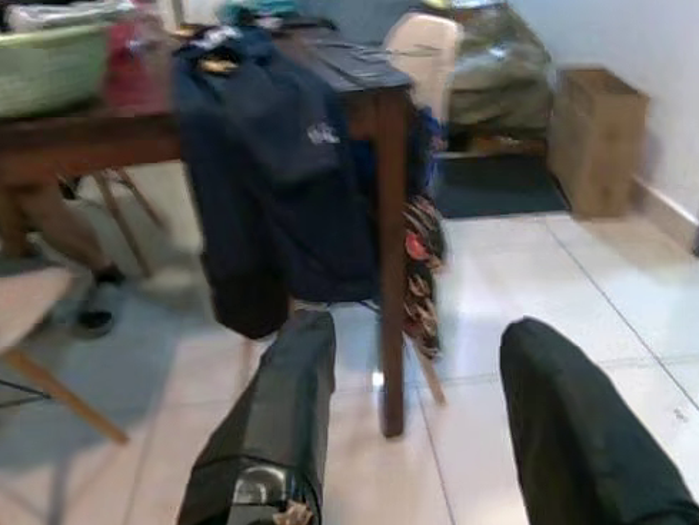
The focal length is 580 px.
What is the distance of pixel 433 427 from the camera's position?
116.7cm

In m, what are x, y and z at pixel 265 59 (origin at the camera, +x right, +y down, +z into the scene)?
(-0.115, -0.275, 0.799)

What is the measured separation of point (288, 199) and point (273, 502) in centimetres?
71.1

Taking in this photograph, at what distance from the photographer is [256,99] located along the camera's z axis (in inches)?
27.93

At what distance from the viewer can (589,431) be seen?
0.074 m

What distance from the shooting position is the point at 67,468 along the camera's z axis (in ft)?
3.676

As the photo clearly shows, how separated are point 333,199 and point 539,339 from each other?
0.694 metres

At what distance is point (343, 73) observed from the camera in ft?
2.727

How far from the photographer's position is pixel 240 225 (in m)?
0.788

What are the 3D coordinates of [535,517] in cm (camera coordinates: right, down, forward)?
(2.6, 3.6, 8.2)

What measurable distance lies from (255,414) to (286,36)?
116.4 cm

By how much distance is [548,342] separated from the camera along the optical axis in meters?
0.091

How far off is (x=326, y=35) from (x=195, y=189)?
540 millimetres

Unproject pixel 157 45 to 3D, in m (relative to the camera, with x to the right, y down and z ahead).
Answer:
(-0.361, -0.409, 1.114)

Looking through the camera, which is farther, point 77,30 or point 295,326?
point 77,30

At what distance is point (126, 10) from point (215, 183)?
23.5 centimetres

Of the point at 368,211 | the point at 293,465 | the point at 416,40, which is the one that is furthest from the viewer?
the point at 416,40

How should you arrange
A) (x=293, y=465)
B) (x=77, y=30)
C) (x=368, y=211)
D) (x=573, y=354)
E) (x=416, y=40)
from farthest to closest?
(x=416, y=40)
(x=368, y=211)
(x=77, y=30)
(x=573, y=354)
(x=293, y=465)

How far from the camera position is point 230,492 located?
62 millimetres

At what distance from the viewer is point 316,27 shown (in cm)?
121.8

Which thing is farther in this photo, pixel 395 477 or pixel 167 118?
pixel 395 477

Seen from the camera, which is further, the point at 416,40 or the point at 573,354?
the point at 416,40
